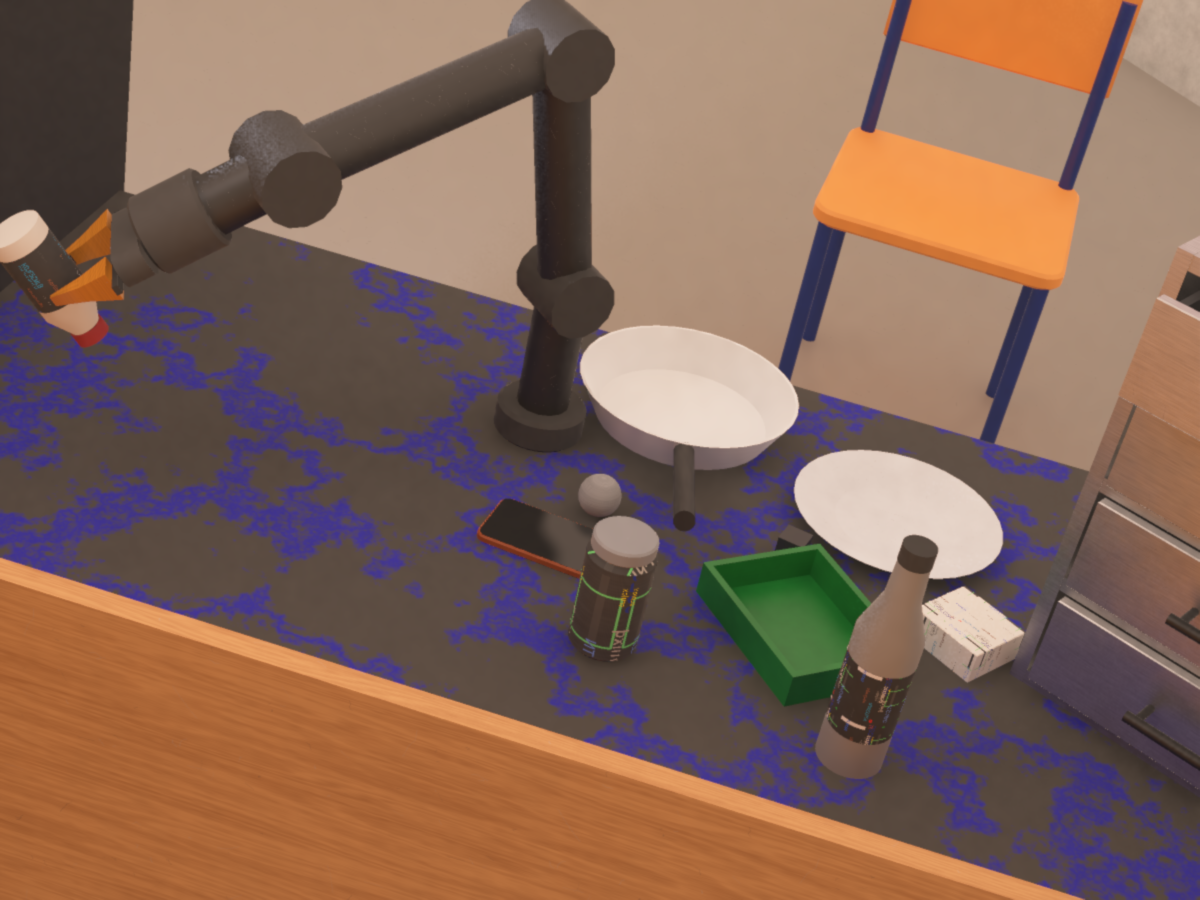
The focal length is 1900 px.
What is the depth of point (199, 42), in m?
4.467
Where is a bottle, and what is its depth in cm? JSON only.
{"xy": [47, 275], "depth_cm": 159.1}
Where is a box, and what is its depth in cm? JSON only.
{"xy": [969, 634], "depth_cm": 178.6}
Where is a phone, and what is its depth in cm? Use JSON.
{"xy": [536, 536], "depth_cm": 183.1}
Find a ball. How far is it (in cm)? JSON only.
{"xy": [599, 495], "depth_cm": 186.3}
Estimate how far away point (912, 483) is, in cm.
203.1
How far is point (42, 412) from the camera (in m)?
1.866
